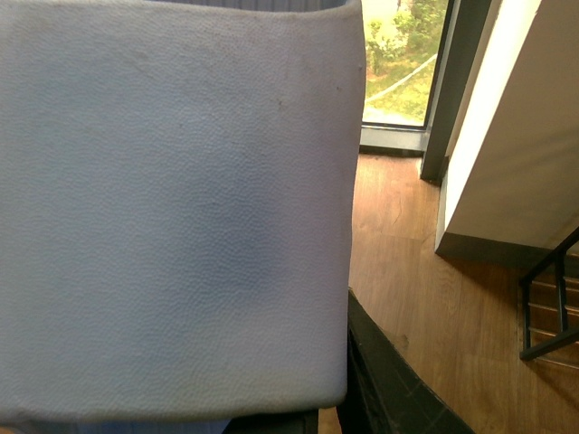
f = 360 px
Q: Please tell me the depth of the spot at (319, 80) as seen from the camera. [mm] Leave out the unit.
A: 65
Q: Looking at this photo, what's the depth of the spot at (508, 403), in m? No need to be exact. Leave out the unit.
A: 0.65
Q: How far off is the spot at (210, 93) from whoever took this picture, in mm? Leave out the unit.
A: 60
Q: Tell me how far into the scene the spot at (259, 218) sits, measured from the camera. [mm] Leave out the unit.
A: 62
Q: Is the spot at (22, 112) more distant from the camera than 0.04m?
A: yes
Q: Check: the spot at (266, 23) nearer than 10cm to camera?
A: yes
